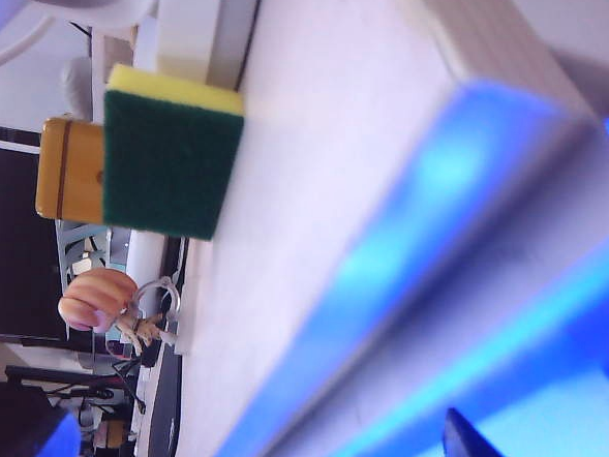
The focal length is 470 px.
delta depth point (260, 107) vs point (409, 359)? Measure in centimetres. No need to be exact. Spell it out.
Ten centimetres.
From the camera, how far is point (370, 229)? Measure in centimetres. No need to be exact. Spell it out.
Nine centimetres.
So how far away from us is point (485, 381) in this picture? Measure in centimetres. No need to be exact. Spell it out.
Ten centimetres.
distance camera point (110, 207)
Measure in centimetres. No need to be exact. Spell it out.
Twenty-nine centimetres.
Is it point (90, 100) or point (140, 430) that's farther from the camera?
Point (140, 430).
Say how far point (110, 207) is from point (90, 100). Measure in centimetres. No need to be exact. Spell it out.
Thirty-two centimetres.
